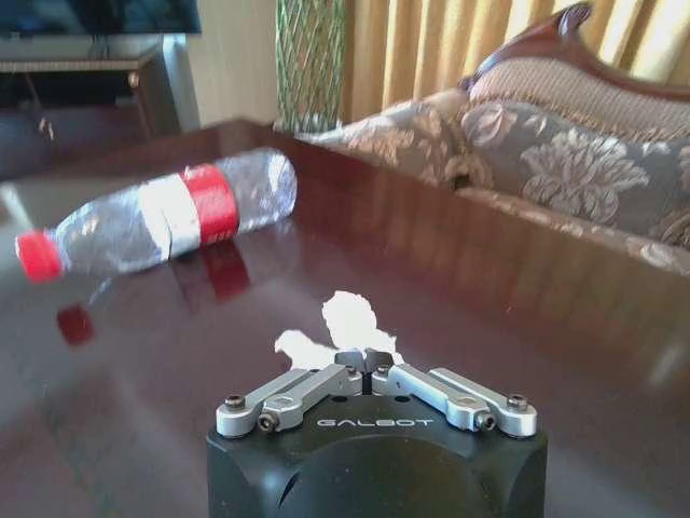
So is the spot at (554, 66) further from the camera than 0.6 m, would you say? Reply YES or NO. YES
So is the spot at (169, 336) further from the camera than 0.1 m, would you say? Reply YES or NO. YES
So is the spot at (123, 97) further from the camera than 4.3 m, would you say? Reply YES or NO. NO
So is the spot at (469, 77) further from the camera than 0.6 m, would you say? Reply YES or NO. YES
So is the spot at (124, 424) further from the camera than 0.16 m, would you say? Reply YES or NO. YES
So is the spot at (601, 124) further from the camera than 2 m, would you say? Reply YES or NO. NO
